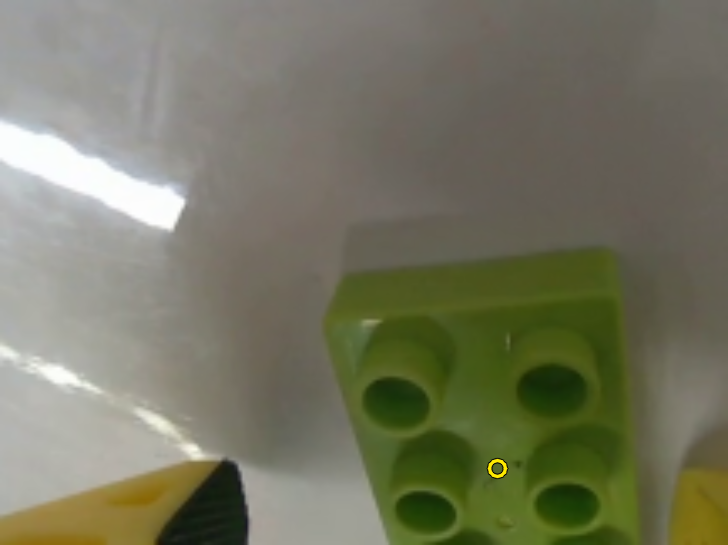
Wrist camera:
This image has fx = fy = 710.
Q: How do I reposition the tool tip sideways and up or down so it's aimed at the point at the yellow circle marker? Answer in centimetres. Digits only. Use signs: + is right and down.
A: 0.5, -1.1
